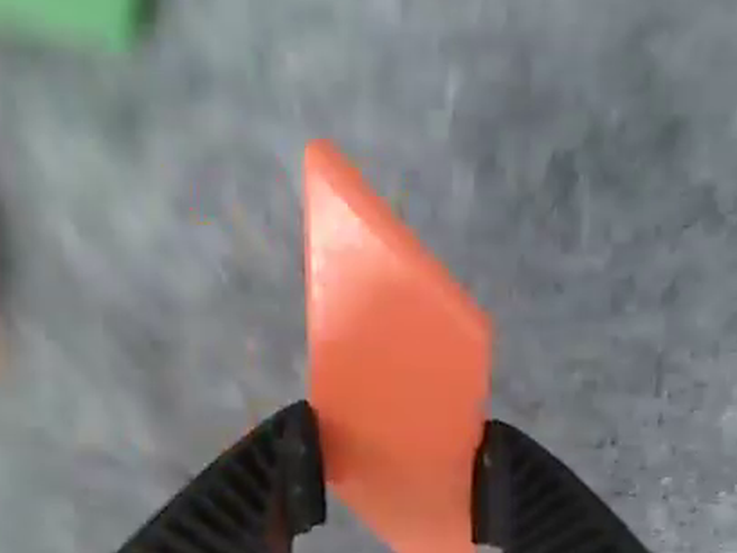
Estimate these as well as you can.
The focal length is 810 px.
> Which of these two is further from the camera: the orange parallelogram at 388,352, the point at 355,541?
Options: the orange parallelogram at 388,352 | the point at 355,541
the point at 355,541
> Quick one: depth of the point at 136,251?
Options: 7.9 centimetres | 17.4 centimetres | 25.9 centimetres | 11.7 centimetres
17.4 centimetres
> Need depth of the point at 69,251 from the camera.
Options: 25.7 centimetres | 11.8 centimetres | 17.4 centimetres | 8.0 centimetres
17.4 centimetres
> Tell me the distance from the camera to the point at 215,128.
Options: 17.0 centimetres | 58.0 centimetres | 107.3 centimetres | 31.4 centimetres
17.0 centimetres
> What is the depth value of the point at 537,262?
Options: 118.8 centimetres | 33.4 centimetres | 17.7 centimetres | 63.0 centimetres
17.7 centimetres
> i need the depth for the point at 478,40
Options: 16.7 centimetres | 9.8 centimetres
16.7 centimetres
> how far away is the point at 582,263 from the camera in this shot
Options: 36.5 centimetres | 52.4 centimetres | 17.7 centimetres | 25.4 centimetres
17.7 centimetres
